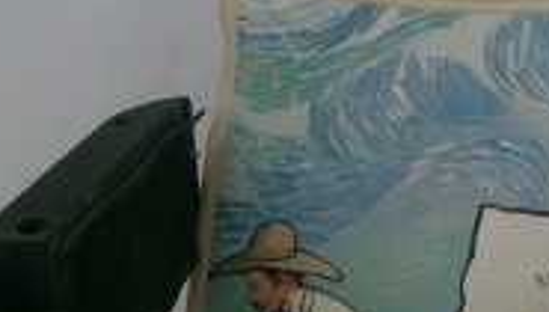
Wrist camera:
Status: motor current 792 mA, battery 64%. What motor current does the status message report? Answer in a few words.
792 mA

Figure out whether pixel 129,34 or pixel 369,19 is nearer the camera.
pixel 369,19

Pixel 81,108 and pixel 321,132: which is further from the camera?
pixel 81,108

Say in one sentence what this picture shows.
A dark gripper part sits beside a pale-edged illustration of a person in a wide-brimmed hat in front of swirling blue and green brushstrokes.

Please verify whether the lens is less than 6 centimetres from pixel 523,102. Return a boolean.
false

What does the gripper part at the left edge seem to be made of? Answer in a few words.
Dark plastic or painted metal

Guess how far the spot located at 473,123 is from the lens. Report lengths in cm.
around 7.9 centimetres

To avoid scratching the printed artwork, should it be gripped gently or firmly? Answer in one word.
Gently

